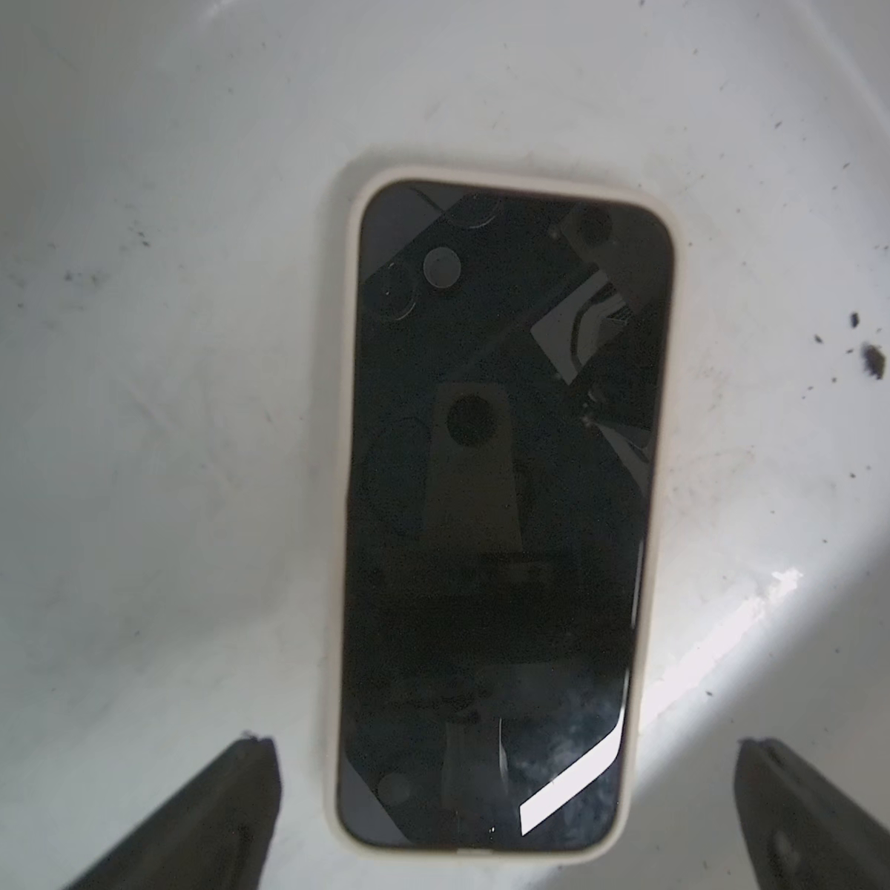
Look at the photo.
The box at (71,386) is located 11.6 centimetres from the end effector's fingertips.
